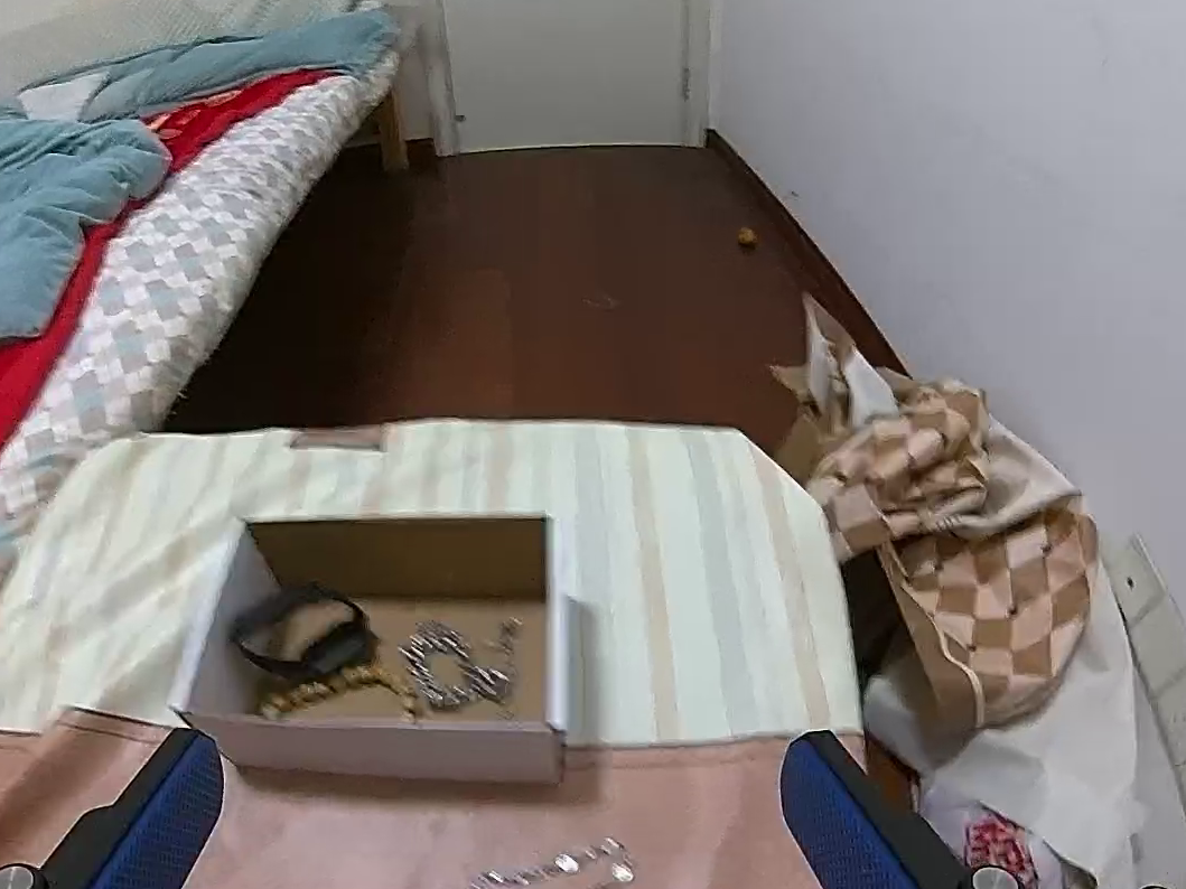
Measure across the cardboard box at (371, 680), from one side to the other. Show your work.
True span ≈ 13.6 cm
Edge pixels: (369, 775), (377, 517)
Span in pixels = √((377 - 369)² + (775 - 517)²) = 258 px
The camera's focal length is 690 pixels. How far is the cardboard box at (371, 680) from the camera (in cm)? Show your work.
Distance from the camera = focal length · true span / span in pixels = 690 · 13.6 / 258 = 36.4 cm
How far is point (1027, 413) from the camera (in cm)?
75.7
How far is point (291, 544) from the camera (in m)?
0.384
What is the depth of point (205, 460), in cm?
51.5
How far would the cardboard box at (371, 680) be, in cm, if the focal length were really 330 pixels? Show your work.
Distance from the camera = focal length · true span / span in pixels = 330 · 13.6 / 258 = 17.4 cm
